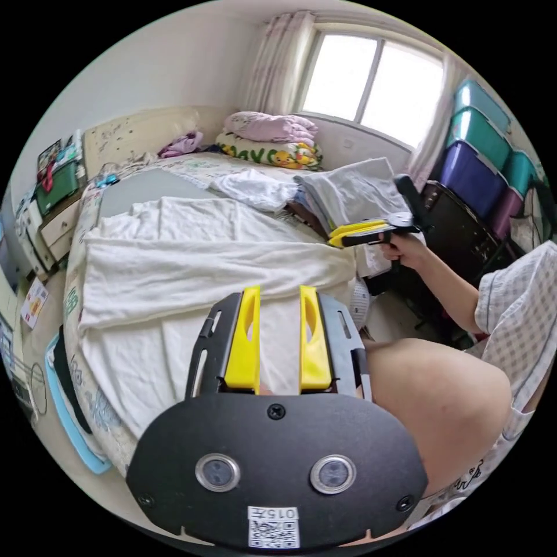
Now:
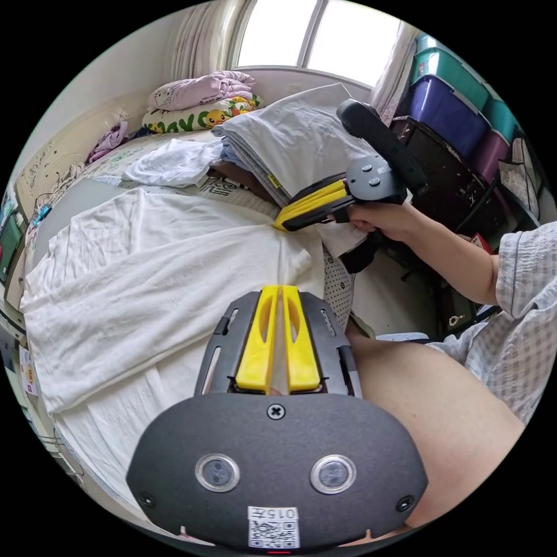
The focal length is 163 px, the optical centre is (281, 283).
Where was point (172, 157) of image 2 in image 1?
[256, 185]
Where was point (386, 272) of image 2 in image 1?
[401, 319]
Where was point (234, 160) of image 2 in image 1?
[303, 203]
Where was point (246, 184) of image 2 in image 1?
[309, 222]
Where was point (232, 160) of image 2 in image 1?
[302, 203]
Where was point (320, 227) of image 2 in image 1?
[356, 257]
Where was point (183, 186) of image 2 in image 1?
[264, 210]
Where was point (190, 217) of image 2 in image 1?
[275, 233]
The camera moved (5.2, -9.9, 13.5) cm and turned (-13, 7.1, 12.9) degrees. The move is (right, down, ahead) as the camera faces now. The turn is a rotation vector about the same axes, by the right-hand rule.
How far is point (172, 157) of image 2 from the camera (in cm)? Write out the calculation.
Match in image 1: (256, 185)
Lens distortion: too large to triangulate
Depth ~ 32.1 cm
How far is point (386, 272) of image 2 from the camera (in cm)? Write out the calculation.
Match in image 1: (401, 319)
Lens distortion: too large to triangulate
Depth ~ 105.0 cm
